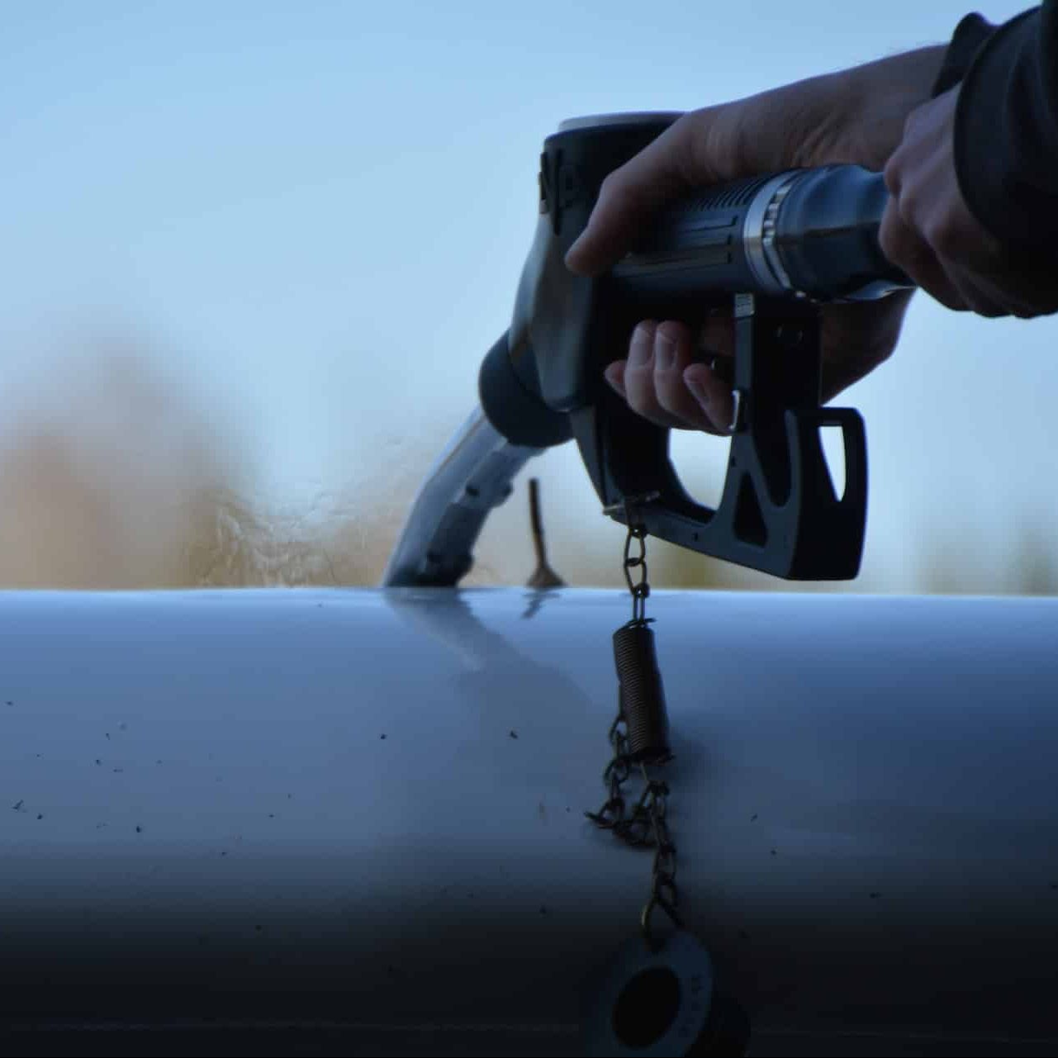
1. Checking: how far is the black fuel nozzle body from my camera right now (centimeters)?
85.2
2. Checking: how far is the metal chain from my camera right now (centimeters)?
79.6
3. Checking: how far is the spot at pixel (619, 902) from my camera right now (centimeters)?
76.7
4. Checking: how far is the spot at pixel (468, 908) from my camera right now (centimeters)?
77.1
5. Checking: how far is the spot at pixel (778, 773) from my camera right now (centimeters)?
79.2
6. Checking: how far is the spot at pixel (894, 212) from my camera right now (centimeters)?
71.4
